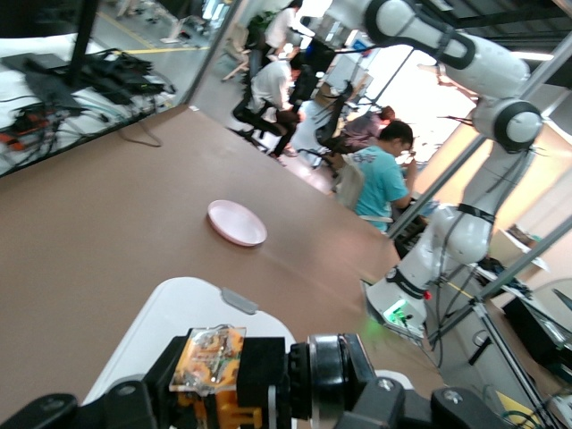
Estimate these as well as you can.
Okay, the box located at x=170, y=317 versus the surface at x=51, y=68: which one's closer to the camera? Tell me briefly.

The box located at x=170, y=317, by the look of it.

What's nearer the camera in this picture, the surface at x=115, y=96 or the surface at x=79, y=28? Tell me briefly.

It's the surface at x=79, y=28.

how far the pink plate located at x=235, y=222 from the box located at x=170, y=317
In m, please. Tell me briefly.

Straight line: 0.576 m.

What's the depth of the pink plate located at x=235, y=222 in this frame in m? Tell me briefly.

That's 1.017 m.

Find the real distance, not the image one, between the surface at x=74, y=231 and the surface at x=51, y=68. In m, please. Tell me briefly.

That's roughly 0.730 m.

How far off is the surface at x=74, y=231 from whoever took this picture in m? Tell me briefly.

Maybe 0.667 m.

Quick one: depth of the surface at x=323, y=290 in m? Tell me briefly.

Around 1.027 m.

